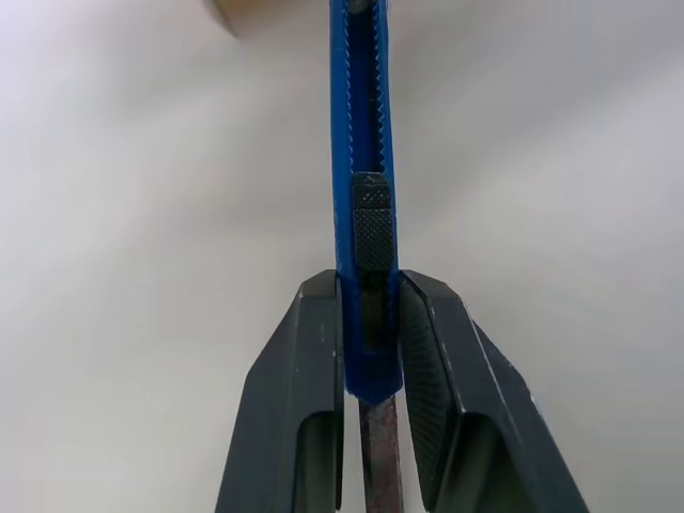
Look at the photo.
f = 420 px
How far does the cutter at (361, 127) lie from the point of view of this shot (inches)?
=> 4 inches
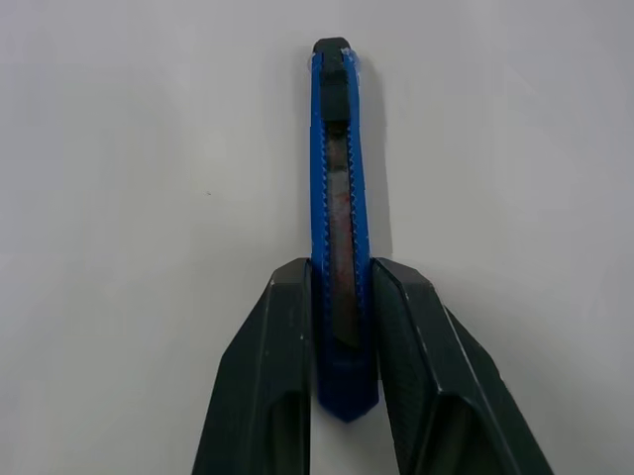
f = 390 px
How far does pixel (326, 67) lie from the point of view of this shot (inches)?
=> 4 inches
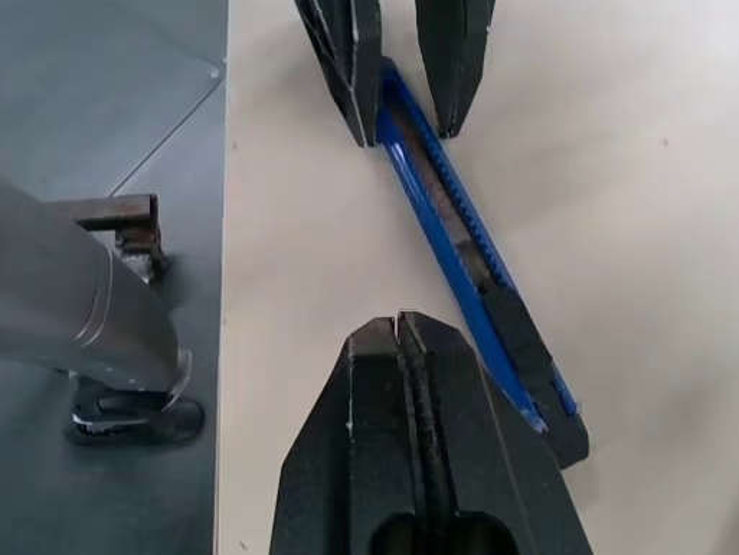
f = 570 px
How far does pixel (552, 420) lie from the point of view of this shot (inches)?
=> 5 inches
